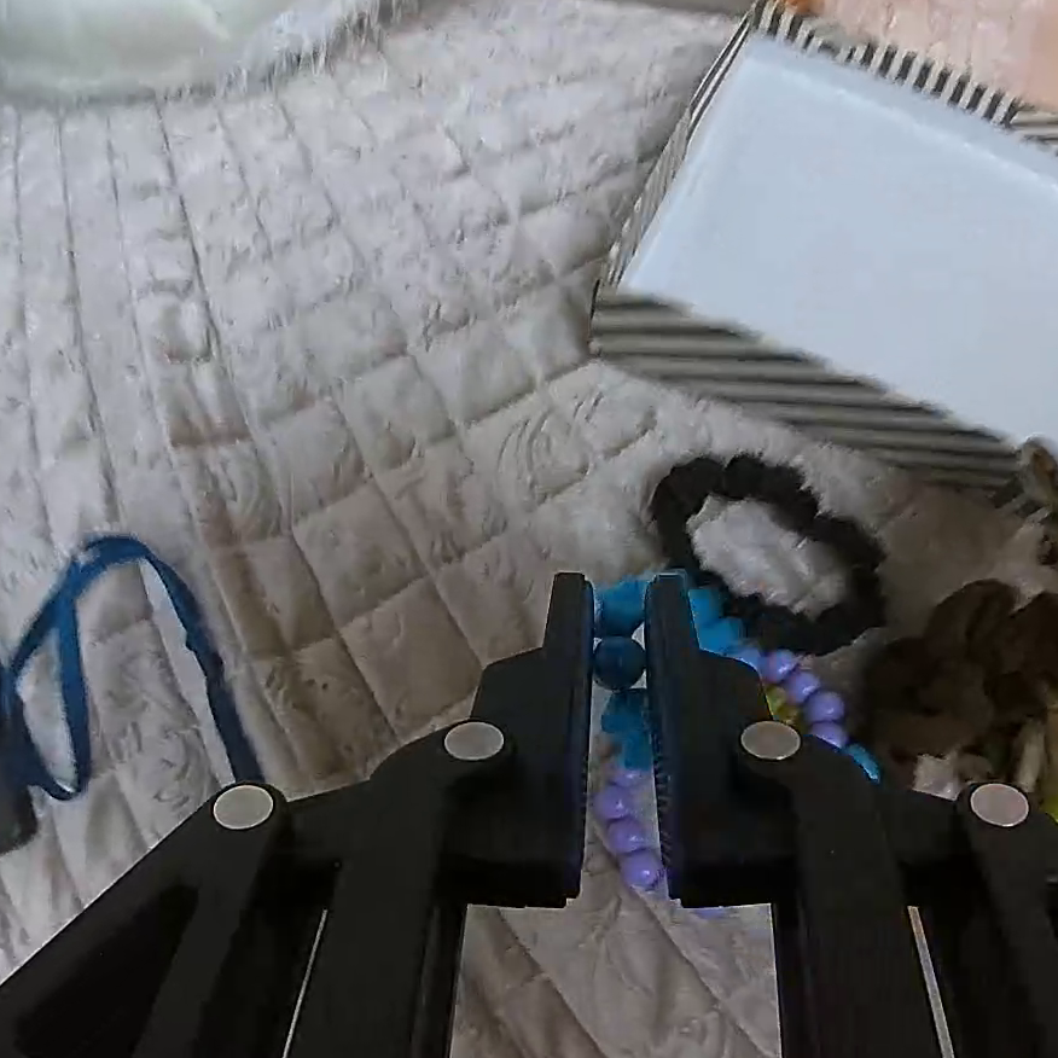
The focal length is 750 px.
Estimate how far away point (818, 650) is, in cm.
19.5
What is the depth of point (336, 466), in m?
0.218
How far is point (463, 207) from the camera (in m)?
0.287
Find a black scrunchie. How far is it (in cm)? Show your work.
Pixel: (705, 480)
Opposite edges: (679, 465), (861, 634)
Size in the image = √((861 - 679)² + (634 - 465)²) = 248 px
Real size ≈ 7.3 cm
Depth = focal length · real size / size in the image = 750 · 7.3 / 248 = 22.1 cm
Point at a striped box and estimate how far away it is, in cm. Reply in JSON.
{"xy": [638, 333], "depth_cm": 23.2}
